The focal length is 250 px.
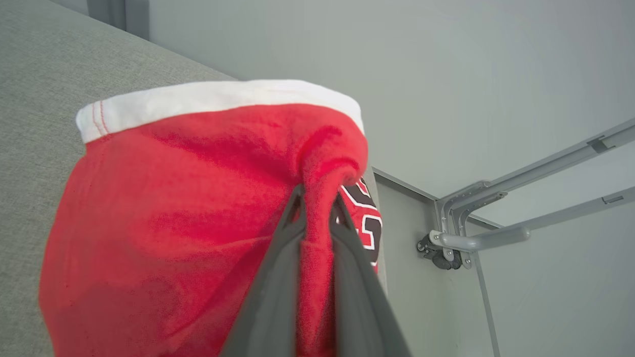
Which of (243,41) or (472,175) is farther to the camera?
(472,175)

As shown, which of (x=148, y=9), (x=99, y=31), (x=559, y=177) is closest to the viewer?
(x=99, y=31)

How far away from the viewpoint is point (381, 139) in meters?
0.678

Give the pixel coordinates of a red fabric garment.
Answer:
(172, 215)

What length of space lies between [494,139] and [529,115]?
0.092 metres

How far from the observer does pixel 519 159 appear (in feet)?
2.185

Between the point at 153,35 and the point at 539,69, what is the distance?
76.7cm

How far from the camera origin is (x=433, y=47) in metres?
0.459

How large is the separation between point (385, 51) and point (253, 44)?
0.860 ft

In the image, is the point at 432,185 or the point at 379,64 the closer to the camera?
the point at 379,64

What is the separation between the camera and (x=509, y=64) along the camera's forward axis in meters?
0.457

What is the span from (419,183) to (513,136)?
0.966 feet

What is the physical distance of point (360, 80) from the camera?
53.9 cm

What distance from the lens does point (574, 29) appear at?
1.270 ft

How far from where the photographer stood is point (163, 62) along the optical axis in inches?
9.11

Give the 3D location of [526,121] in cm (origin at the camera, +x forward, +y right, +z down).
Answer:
(55.3, 47.6, -13.0)

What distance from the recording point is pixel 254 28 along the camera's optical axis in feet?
1.542

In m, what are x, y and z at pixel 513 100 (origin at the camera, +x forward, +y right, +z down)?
(0.515, 0.415, -0.165)
